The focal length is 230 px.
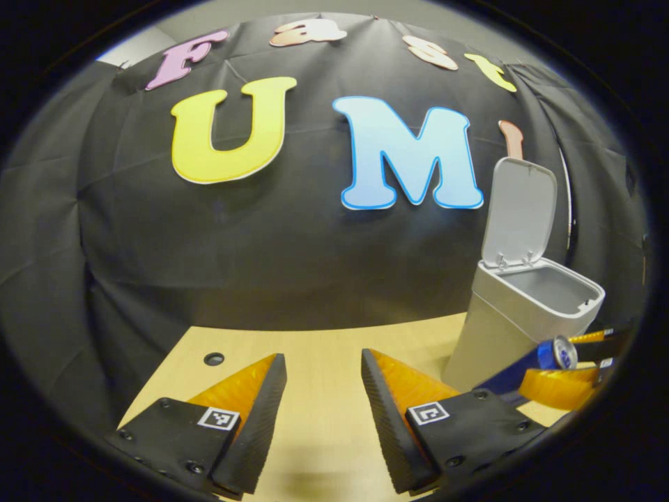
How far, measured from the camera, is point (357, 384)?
0.390 meters

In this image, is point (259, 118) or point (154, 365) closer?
point (259, 118)

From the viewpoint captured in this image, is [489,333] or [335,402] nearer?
[489,333]

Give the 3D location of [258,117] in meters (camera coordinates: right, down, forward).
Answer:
(-0.175, -0.369, 0.425)

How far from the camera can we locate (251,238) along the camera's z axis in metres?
0.503

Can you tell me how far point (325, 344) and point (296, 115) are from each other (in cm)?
65.2

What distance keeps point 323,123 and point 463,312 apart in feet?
2.352

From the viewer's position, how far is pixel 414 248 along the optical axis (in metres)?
0.526

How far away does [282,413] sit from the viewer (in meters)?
0.307

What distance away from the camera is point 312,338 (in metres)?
0.548

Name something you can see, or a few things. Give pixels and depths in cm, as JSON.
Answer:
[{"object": "tabletop", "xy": [318, 355], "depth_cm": 48.2}]

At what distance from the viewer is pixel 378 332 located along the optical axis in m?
0.565

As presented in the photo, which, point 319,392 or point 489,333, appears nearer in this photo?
point 489,333

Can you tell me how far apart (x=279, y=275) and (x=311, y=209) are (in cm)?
19.7

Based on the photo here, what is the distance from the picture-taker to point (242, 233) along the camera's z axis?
499 millimetres

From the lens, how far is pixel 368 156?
1.532 feet

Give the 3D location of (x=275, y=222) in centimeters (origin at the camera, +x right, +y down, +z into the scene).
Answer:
(-13.5, -7.5, 49.7)

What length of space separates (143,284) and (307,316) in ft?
1.821
